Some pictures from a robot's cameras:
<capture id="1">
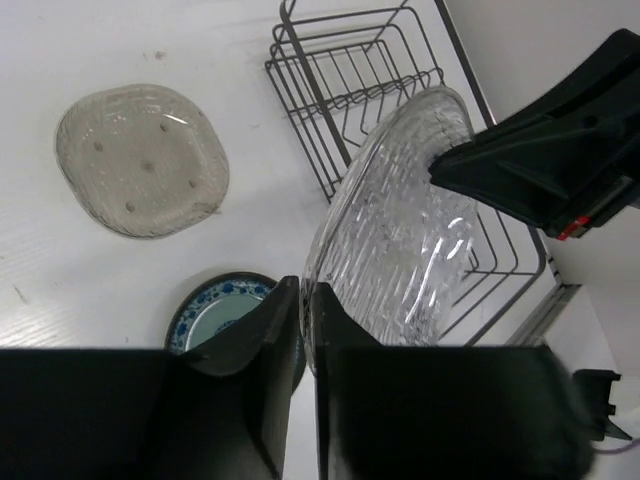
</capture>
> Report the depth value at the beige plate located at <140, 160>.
0.381m
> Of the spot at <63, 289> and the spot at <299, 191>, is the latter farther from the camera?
yes
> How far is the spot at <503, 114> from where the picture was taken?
0.762m
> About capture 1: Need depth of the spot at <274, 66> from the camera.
0.478m
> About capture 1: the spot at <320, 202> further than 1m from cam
no
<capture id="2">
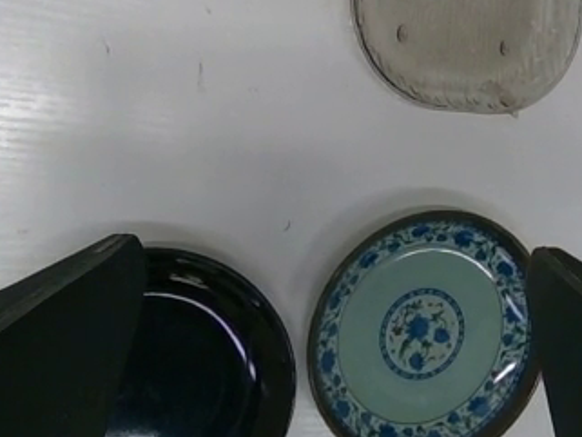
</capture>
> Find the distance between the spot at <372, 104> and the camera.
0.387m
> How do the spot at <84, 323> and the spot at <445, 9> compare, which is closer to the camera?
the spot at <84, 323>
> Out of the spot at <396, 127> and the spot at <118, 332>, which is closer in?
the spot at <118, 332>
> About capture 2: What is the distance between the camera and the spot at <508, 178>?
0.415m
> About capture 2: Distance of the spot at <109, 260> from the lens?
0.137m
